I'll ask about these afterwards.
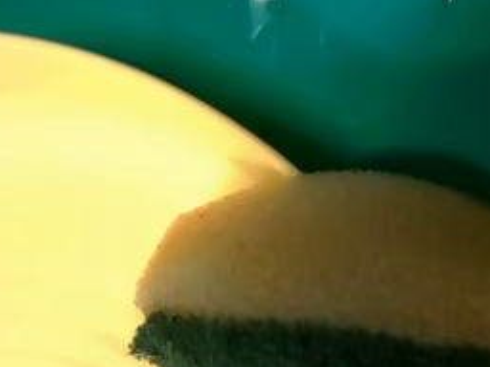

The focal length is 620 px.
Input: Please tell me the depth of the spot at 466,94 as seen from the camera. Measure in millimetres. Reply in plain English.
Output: 91 millimeters, roughly.
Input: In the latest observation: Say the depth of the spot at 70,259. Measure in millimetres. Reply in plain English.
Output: About 116 millimeters.
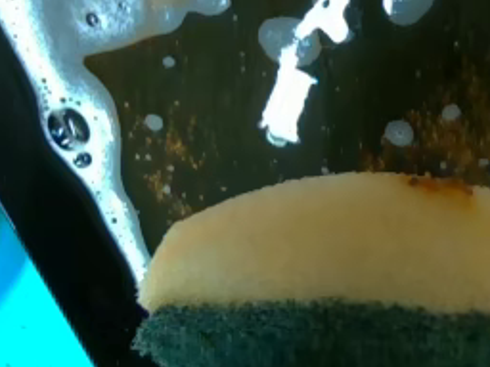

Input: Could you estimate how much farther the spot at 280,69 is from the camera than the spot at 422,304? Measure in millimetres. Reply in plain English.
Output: Looks like 120 millimeters.
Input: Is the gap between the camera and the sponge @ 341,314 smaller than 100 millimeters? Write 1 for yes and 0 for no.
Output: 1
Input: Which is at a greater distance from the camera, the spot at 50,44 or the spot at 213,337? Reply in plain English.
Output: The spot at 50,44, I'd say.
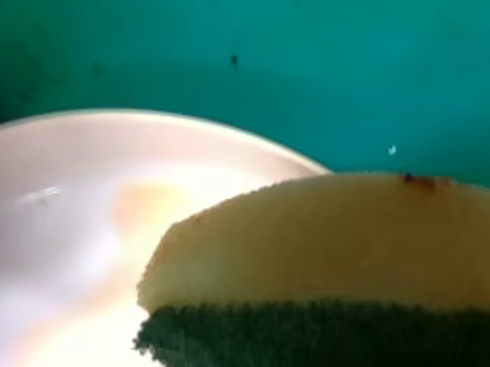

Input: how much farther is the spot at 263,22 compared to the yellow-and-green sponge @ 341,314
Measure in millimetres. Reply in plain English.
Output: 76 millimeters more distance.
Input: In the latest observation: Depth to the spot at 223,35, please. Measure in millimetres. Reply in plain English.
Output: It's about 149 millimeters away.
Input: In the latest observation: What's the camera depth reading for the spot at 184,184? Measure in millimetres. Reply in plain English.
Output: 146 millimeters from the camera.
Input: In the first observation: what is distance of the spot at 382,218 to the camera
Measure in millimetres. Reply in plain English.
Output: Roughly 76 millimeters.
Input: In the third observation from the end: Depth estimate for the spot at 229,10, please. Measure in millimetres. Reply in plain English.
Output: Close to 112 millimeters.
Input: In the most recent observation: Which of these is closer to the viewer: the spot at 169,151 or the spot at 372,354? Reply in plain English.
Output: The spot at 372,354 is nearer.
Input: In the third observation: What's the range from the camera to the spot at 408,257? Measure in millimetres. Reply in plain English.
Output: It's about 72 millimeters away.
